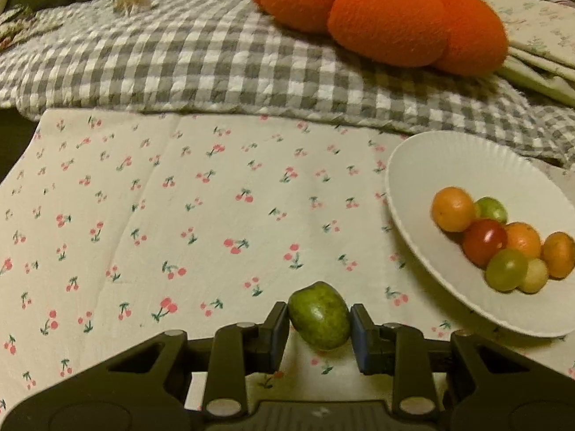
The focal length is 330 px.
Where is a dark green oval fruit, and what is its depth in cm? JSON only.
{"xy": [321, 316], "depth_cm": 14.1}
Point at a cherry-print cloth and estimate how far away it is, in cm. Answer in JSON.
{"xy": [170, 210], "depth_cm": 22.6}
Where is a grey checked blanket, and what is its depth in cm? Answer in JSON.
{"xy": [237, 60], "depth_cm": 29.2}
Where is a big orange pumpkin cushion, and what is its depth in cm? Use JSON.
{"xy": [381, 11], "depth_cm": 25.6}
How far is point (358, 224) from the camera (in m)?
0.242
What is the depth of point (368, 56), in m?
0.298
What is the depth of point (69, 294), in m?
0.168
